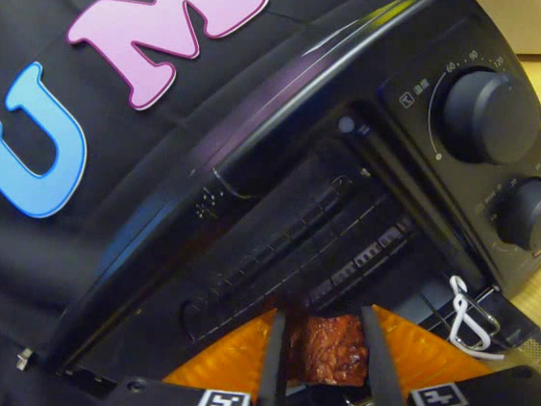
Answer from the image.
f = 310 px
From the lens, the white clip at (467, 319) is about 5 inches away.
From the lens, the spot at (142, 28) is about 19 inches away.
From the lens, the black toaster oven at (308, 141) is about 3 inches away.
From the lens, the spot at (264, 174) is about 3 inches away.
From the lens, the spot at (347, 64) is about 3 inches away.
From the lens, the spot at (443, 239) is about 4 inches away.
